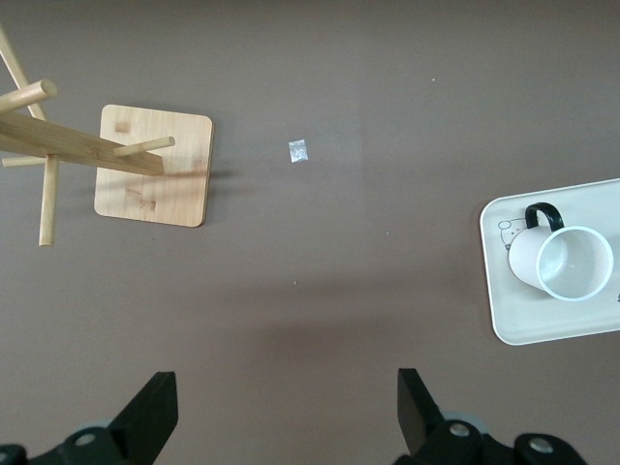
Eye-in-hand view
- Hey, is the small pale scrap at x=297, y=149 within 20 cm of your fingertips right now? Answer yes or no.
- No.
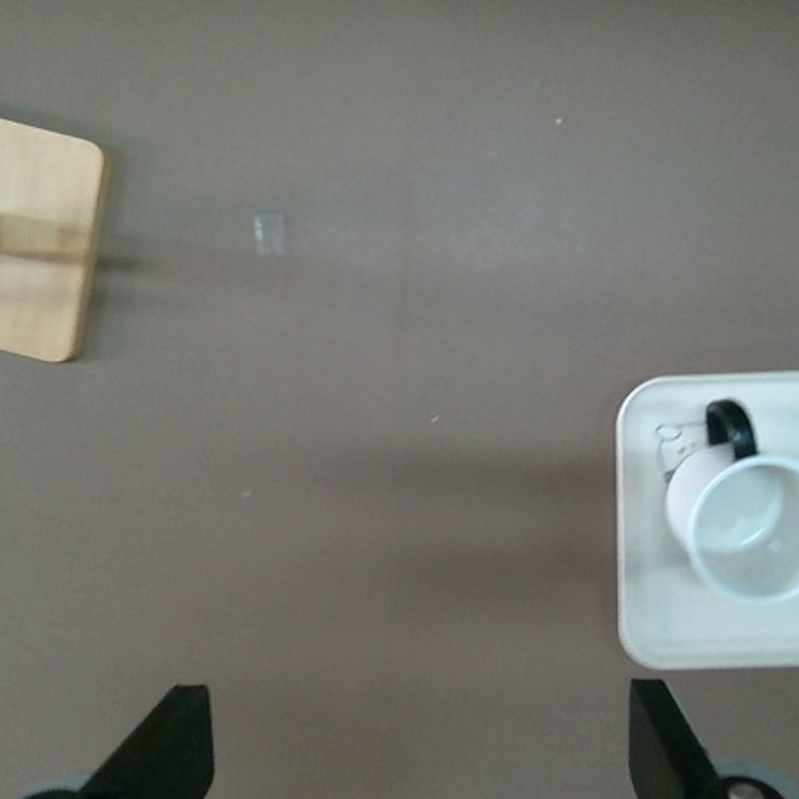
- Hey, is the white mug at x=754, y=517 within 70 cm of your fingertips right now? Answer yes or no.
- Yes.
